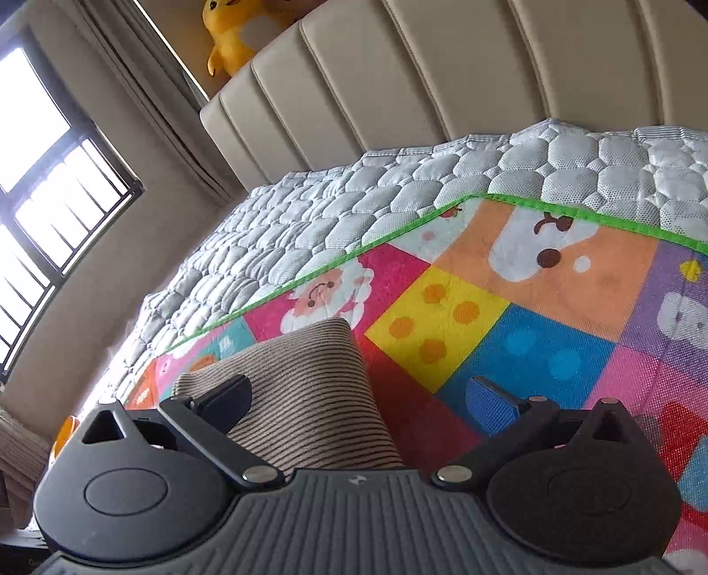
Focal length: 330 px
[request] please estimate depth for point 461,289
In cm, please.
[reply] Depth: 28.3 cm.
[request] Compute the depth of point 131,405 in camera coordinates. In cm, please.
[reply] That's 45.2 cm.
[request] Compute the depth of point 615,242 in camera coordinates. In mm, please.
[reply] I'd say 204 mm.
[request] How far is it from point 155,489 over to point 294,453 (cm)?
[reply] approx 14.1 cm
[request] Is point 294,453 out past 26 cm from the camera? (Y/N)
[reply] N
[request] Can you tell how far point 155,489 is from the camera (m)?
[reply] 0.046 m or so.
